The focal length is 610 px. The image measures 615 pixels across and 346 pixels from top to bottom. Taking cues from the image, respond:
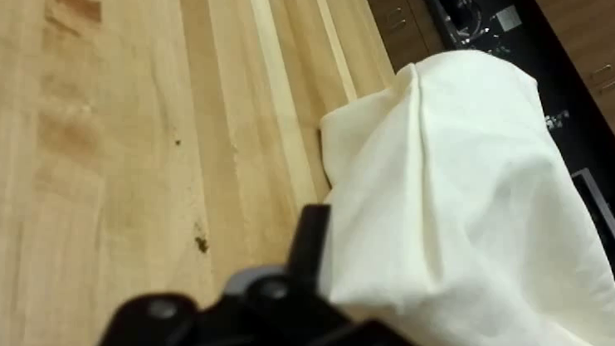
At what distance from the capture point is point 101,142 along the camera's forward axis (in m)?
0.242

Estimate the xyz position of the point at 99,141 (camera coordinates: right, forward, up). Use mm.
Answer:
(-77, 241, 12)

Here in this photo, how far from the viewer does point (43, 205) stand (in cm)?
20.5

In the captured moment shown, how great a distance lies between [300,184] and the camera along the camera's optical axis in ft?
1.252

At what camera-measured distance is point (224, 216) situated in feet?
0.944

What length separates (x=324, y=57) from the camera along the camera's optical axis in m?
0.552

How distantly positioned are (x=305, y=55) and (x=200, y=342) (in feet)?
1.369

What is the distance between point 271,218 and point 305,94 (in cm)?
16.2

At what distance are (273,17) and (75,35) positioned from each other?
0.240 metres

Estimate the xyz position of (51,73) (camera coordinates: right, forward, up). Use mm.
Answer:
(-92, 238, 37)

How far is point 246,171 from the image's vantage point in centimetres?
32.7

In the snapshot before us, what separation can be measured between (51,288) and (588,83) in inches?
130.08

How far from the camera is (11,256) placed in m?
0.187

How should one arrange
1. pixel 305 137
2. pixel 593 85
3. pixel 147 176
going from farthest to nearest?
pixel 593 85 → pixel 305 137 → pixel 147 176

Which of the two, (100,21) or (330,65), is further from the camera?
(330,65)

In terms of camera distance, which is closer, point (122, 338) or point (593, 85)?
point (122, 338)

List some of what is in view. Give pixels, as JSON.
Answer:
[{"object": "cream cloth", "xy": [474, 195]}]

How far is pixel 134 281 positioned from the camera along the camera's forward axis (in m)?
0.222
